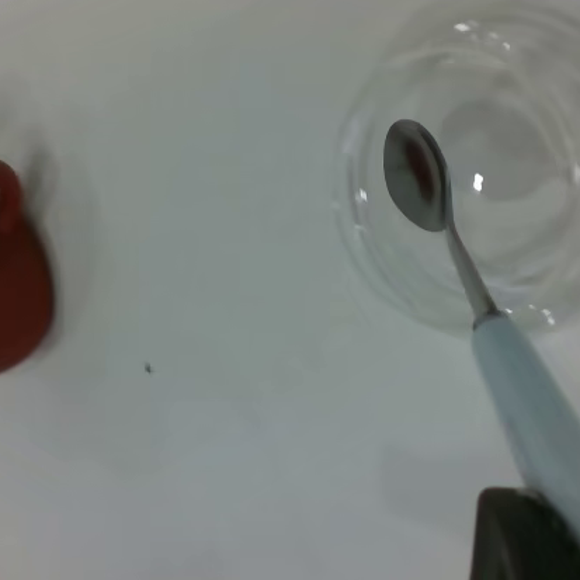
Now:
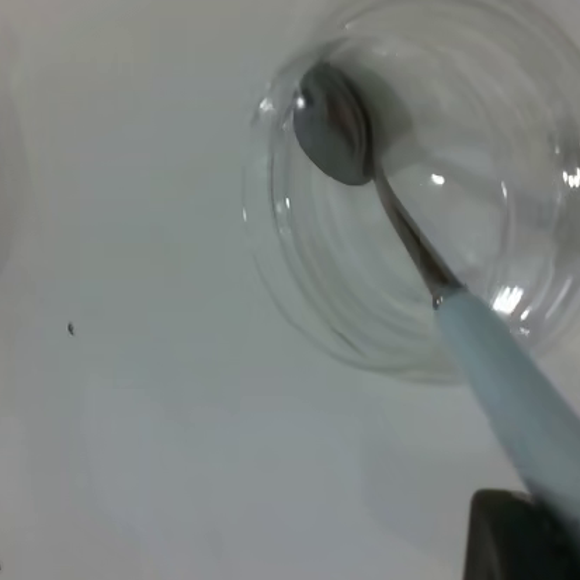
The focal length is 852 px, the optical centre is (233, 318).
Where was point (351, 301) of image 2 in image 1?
[428, 293]
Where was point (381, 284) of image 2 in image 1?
[454, 274]
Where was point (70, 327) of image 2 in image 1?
[148, 367]
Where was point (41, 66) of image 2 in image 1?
[111, 136]
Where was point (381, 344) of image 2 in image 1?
[459, 327]
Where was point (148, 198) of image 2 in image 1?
[223, 236]
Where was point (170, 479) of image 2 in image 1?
[261, 492]
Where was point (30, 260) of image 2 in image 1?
[105, 312]
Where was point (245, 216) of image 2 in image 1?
[319, 236]
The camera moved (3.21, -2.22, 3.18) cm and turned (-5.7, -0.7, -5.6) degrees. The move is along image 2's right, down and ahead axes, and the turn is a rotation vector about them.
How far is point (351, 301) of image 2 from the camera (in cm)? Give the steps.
In image 1: (428, 293)
Lens distortion: small
With the camera's turn undone = (428, 293) rotated by (5.7, 0.7, 5.6) degrees = (446, 228)
Parallax in x = 446 - 351 = 95 px
Pixels from centre = 446 - 233 = 213 px
Depth = (focal length * move right - pixels from centre * move ahead) / parallax = (852 * 3.21 - 213 * 3.18) / 95 = (2734.92 - 677.34) / 95 = 2057.58 / 95 = 21.7 cm
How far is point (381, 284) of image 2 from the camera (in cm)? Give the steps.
In image 1: (454, 274)
Lens distortion: small
With the camera's turn undone = (454, 274) rotated by (5.7, 0.7, 5.6) degrees = (475, 211)
Parallax in x = 475 - 381 = 94 px
Pixels from centre = 475 - 233 = 242 px
Depth = (focal length * move right - pixels from centre * move ahead) / parallax = (852 * 3.21 - 242 * 3.18) / 94 = (2734.92 - 769.56) / 94 = 1965.36 / 94 = 20.9 cm
